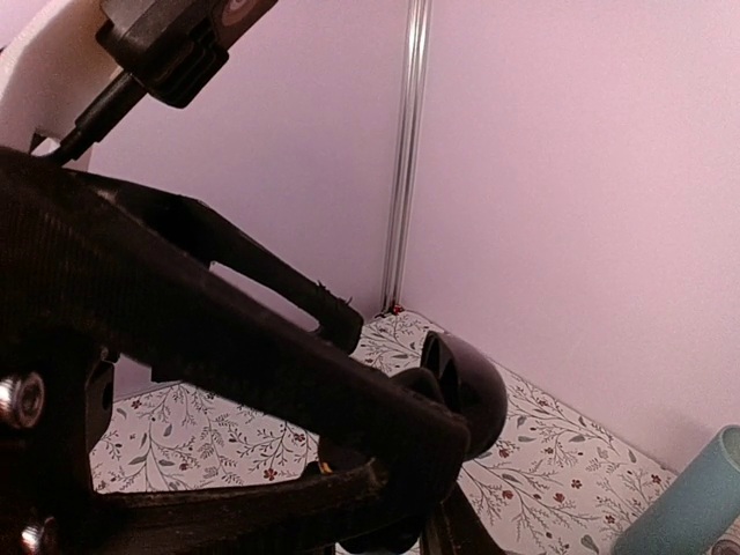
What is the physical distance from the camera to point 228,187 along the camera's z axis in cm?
59.0

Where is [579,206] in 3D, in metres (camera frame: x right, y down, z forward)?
(0.312, -0.103, 0.528)

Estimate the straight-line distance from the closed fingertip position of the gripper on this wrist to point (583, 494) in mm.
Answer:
502

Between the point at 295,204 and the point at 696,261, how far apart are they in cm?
63.9

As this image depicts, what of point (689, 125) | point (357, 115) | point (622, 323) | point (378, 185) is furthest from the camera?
point (378, 185)

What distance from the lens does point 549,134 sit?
21.27 inches

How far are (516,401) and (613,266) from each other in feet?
0.892

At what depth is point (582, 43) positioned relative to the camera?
0.454 m

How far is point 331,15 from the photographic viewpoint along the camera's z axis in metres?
0.568

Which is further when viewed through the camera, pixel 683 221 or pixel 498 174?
pixel 498 174

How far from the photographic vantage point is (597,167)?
492mm

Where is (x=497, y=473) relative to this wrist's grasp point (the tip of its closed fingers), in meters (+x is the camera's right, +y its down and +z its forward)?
(0.169, 0.215, 0.375)

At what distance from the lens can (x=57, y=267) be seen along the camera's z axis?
0.028m

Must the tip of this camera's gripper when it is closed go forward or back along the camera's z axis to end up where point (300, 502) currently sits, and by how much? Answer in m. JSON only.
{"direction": "back", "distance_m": 0.042}

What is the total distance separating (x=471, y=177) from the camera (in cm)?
67.9

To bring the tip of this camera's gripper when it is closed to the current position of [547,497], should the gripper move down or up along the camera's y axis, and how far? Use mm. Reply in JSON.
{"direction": "down", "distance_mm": 240}

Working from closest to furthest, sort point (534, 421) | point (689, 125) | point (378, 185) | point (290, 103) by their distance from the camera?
point (689, 125), point (534, 421), point (290, 103), point (378, 185)

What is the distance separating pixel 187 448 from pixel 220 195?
0.382 meters

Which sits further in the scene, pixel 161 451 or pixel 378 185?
pixel 378 185

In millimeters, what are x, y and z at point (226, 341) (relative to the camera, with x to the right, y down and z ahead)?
(-15, 7, 38)

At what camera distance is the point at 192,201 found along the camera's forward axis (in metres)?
0.125

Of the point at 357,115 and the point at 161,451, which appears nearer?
the point at 161,451

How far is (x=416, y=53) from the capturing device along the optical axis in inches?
27.12

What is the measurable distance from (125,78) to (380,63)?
2.301 feet

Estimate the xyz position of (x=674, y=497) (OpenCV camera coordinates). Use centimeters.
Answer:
(30.3, 22.2, 26.8)

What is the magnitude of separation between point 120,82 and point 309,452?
50.6cm

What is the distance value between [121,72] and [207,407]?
56.4 centimetres
